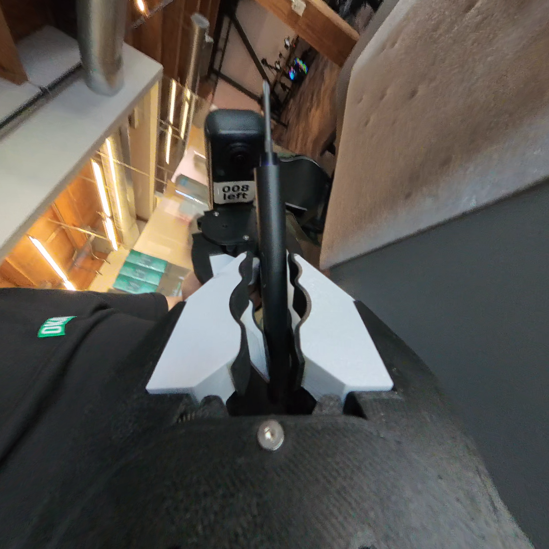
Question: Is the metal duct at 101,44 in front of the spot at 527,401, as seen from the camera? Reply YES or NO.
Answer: NO

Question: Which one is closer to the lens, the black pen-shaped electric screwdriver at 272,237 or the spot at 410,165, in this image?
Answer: the black pen-shaped electric screwdriver at 272,237

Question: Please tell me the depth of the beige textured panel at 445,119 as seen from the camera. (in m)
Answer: approx. 0.140 metres

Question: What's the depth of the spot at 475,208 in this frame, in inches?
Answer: approx. 4.2 inches

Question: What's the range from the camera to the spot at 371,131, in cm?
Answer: approx. 21.4 centimetres

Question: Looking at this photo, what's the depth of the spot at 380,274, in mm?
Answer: approx. 147 millimetres

